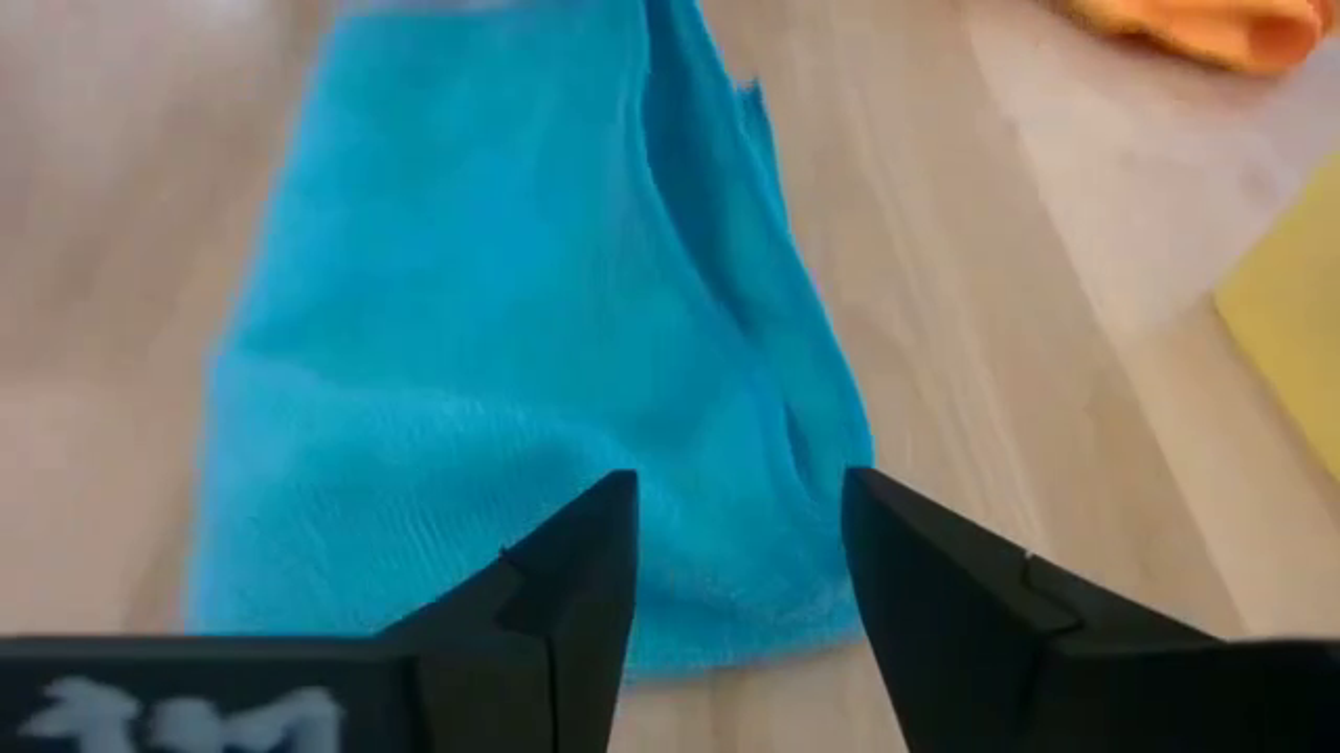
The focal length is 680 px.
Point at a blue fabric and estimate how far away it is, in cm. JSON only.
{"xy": [528, 321], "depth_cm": 18.8}
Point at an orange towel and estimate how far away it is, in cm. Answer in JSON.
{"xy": [1248, 34], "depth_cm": 35.0}
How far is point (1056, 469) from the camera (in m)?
0.192
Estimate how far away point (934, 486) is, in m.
0.182
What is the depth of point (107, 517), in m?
0.143
